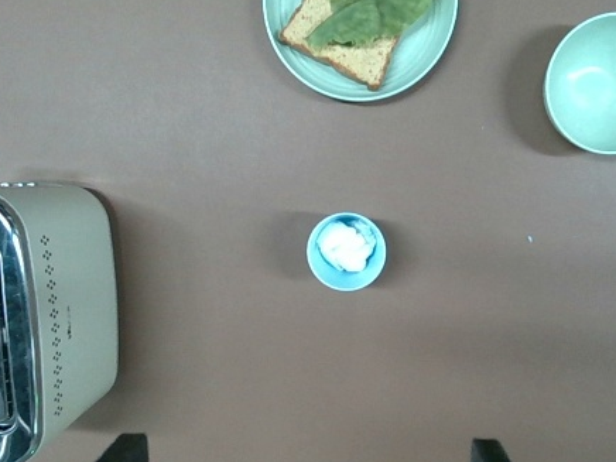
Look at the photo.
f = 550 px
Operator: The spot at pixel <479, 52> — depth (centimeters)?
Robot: 58.3 cm.
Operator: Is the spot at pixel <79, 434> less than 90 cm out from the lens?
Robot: Yes.
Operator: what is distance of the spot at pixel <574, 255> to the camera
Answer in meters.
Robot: 0.591 m.
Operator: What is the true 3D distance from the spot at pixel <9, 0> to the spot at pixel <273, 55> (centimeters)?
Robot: 29.4 cm.
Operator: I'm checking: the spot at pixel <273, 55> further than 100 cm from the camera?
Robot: No.
